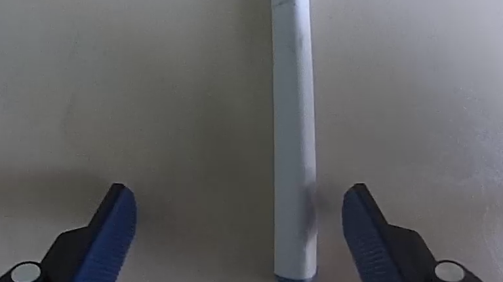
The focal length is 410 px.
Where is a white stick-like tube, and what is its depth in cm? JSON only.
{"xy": [291, 19], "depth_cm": 12.9}
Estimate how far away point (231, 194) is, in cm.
12.2
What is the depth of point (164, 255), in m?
0.118
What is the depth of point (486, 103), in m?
0.130
